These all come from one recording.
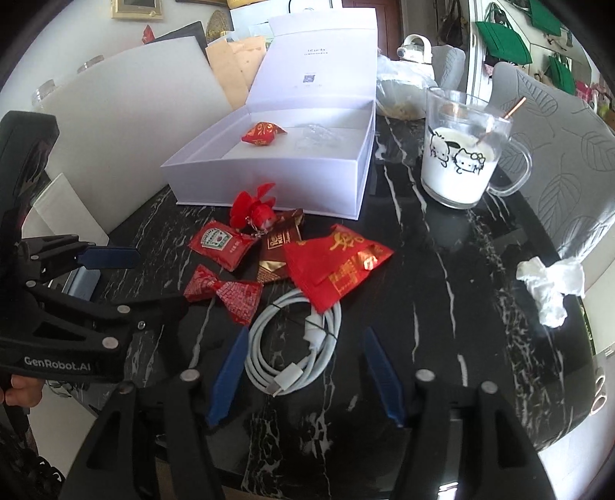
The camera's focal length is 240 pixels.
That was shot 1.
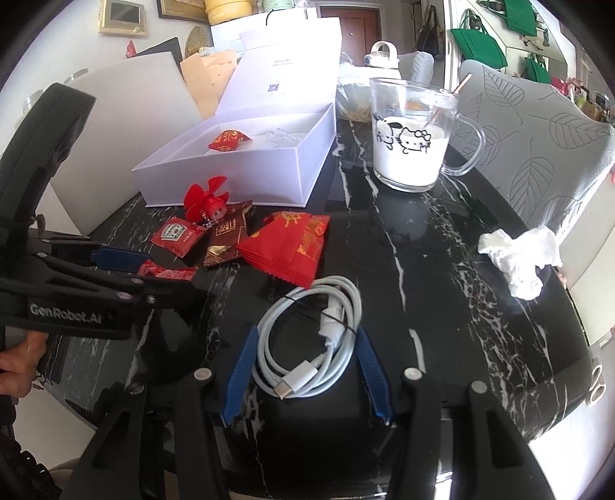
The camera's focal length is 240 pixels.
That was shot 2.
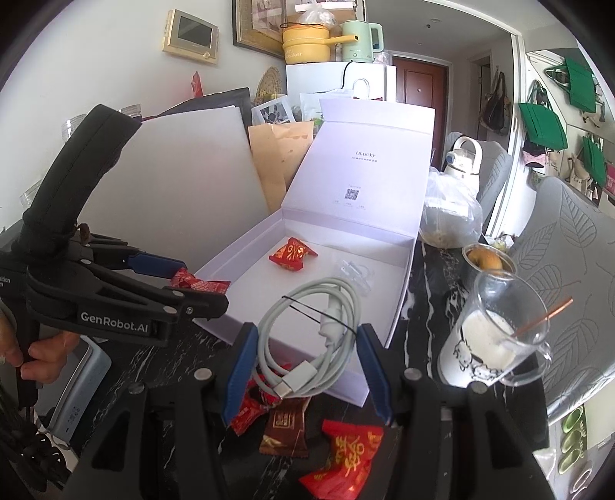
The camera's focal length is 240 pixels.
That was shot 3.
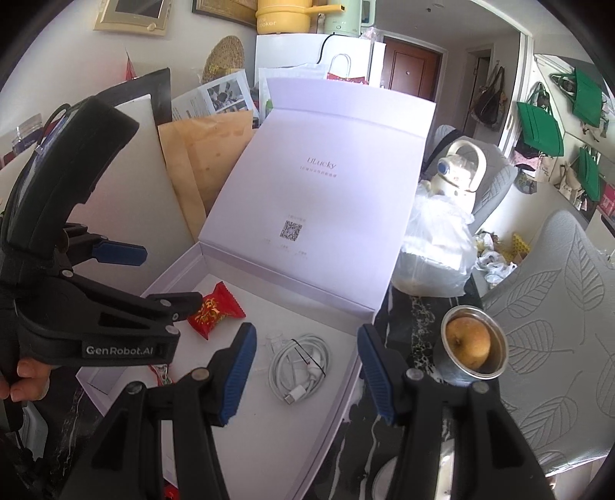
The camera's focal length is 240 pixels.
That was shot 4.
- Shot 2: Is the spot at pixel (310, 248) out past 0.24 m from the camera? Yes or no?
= No.
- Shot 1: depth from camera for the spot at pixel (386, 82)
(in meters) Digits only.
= 0.302
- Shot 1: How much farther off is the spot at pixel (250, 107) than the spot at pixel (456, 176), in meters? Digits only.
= 0.173
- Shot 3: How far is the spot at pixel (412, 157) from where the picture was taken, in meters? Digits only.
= 0.344
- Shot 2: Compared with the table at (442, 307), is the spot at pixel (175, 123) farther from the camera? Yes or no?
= Yes.
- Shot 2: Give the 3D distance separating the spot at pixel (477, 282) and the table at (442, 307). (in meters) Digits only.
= 0.043
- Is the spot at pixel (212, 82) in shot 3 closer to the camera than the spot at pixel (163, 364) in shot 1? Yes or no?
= No.
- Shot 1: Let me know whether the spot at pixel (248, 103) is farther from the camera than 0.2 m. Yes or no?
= Yes.
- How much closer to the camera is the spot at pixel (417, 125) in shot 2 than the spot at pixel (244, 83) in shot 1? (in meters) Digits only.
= 0.169
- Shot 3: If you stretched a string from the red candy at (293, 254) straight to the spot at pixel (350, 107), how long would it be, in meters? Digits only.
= 0.313
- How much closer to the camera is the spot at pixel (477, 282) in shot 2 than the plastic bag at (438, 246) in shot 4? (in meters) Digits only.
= 0.101
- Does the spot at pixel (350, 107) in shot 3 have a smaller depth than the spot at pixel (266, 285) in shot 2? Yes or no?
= No.
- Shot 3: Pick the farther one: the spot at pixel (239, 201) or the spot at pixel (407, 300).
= spot at pixel (239, 201)
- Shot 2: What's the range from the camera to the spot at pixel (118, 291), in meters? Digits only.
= 0.084
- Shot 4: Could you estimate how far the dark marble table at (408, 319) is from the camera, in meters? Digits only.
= 0.284
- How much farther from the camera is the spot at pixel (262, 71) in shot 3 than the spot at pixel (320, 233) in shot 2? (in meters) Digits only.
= 0.610
